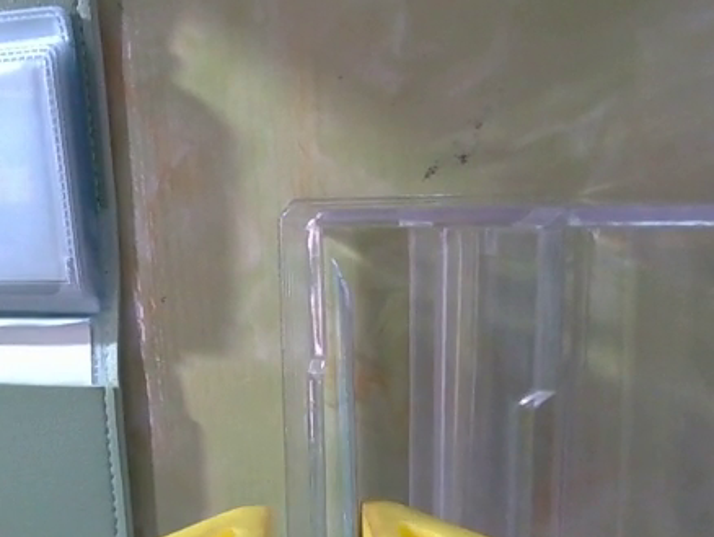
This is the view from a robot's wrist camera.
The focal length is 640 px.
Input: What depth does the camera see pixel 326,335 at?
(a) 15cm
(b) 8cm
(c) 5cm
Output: a
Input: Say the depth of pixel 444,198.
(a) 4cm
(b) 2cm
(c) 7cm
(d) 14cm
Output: d
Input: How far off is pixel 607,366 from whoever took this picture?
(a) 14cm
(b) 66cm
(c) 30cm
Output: a
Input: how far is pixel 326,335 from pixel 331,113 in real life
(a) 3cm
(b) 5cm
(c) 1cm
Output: b
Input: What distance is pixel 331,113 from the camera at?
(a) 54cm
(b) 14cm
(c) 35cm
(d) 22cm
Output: b
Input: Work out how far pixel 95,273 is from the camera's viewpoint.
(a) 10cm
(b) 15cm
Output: b
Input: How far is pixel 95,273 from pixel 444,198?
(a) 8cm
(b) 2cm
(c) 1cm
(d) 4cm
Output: a
